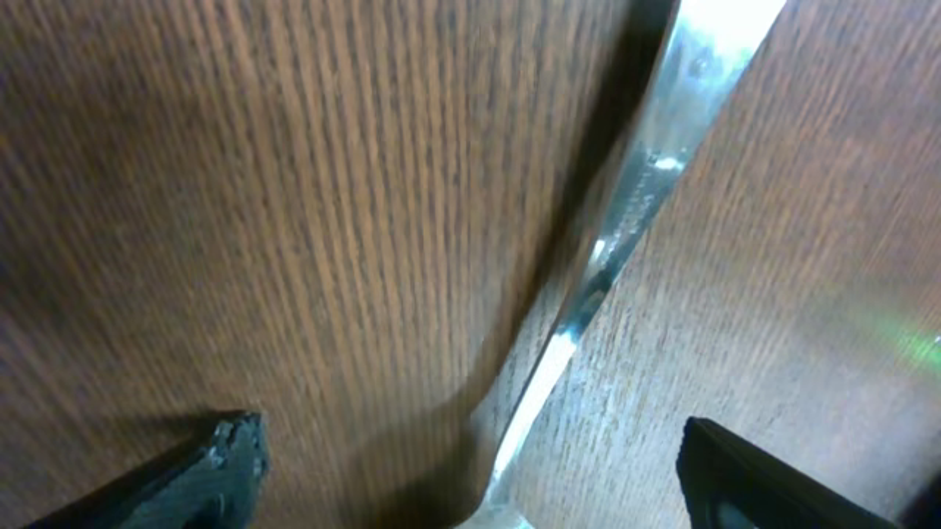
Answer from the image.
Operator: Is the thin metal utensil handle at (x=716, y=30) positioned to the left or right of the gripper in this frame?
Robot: right
